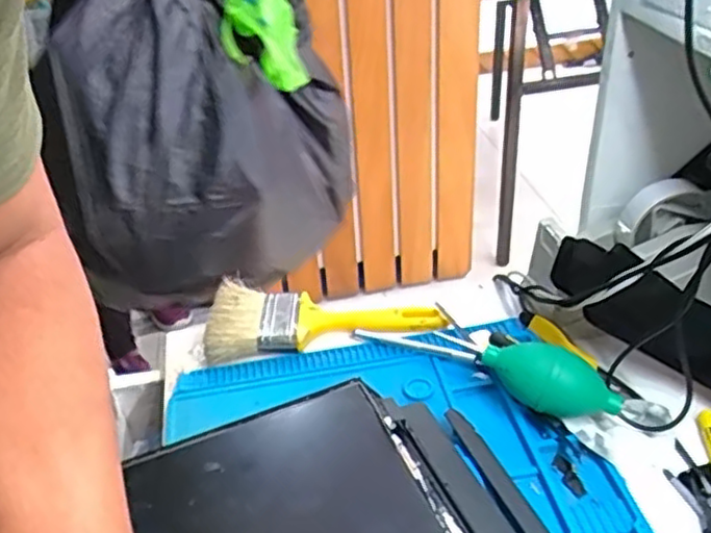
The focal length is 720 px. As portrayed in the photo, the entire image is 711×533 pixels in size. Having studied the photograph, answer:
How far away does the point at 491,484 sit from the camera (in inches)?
19.84

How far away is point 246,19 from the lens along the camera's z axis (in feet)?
3.627

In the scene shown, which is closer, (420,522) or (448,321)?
(420,522)

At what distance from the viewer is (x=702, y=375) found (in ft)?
1.851

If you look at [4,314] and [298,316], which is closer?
[4,314]

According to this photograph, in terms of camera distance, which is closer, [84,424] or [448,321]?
[84,424]

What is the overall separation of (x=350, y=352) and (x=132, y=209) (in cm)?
51.8

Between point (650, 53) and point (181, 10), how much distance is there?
75.5cm

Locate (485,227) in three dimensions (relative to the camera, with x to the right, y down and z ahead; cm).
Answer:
(39.5, -11.9, 218.5)

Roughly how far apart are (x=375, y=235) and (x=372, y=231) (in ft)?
0.047

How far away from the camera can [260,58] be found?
3.738 ft

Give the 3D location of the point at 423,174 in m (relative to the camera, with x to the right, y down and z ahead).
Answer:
(0.190, -0.259, 2.023)

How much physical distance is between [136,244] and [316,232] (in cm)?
29.3

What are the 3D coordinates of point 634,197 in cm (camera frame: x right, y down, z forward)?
(24.3, -6.0, 62.7)

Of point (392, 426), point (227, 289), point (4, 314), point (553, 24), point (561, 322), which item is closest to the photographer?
point (4, 314)

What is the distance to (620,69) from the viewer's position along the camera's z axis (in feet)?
2.115

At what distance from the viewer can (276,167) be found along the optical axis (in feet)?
3.689

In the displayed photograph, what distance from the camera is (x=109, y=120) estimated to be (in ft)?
3.372

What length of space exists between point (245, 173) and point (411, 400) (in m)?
0.587

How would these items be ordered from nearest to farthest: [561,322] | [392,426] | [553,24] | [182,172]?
[392,426], [561,322], [182,172], [553,24]

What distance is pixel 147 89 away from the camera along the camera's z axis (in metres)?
1.047

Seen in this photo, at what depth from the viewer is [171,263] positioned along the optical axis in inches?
39.88

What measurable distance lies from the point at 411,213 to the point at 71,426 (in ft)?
5.510
